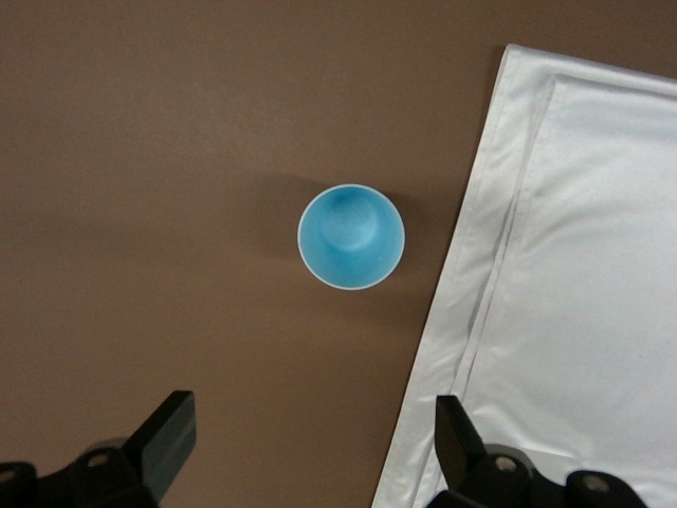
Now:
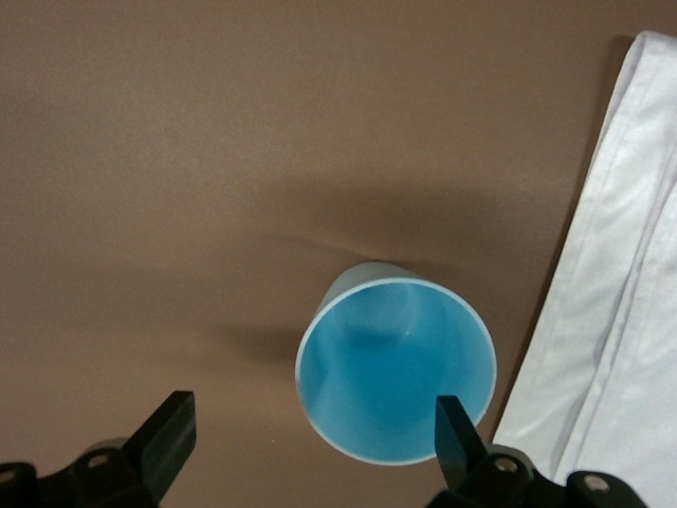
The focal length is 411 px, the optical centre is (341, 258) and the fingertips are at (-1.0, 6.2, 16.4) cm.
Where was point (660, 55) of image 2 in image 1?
[517, 58]
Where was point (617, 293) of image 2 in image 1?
[505, 211]
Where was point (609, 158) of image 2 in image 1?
[494, 123]
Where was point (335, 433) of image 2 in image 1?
[327, 277]
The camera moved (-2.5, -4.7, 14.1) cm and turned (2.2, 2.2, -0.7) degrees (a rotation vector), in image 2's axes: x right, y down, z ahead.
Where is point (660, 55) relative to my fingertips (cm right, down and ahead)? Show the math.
In image 1: (517, 58)
Lens distortion: small
Without the rotation = (517, 58) rotated by (-2.2, -2.2, 0.7) degrees = (498, 82)
Disparity in x = 498 − 660 = -162 px
Pixels from centre = 498 − 341 = 157 px
Depth = (focal length × move right − pixels from centre × move ahead) ÷ disparity = (411 × (-2.5) − 157 × 14.1) ÷ (-162) = (-1027.5 − 2213.7) ÷ (-162) = -3241.2 ÷ (-162) = 20.0 cm
Right of the camera = (x − centre x) × depth ÷ focal length = (660 − 341) × 20.0 ÷ 411 = 15.5 cm
Down from the camera = (y − centre y) × depth ÷ focal length = (55 − 258) × 20.0 ÷ 411 = -9.9 cm
Offset = (right, down, depth) − fingertips = (15.5, -9.9, 20.0) − (-1.0, 6.2, 16.4) = (16.5, -16.1, 3.6) cm
Would closing now pinch that exact spot? no
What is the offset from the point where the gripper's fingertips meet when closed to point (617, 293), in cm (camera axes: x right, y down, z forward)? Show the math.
In image 1: (505, 211)
Lens distortion: small
Without the rotation = (505, 211) rotated by (-2.2, -2.2, 0.7) degrees = (487, 229)
Disparity in x = 487 − 617 = -130 px
Pixels from centre = 487 − 341 = 146 px
Depth = (focal length × move right − pixels from centre × move ahead) ÷ disparity = (411 × (-2.5) − 146 × 14.1) ÷ (-130) = (-1027.5 − 2058.6) ÷ (-130) = -3086.1 ÷ (-130) = 23.7 cm
Right of the camera = (x − centre x) × depth ÷ focal length = (617 − 341) × 23.7 ÷ 411 = 15.9 cm
Down from the camera = (y − centre y) × depth ÷ focal length = (293 − 258) × 23.7 ÷ 411 = 2.0 cm
Offset = (right, down, depth) − fingertips = (15.9, 2.0, 23.7) − (-1.0, 6.2, 16.4) = (16.9, -4.2, 7.3) cm
Would closing now pinch that exact spot? no
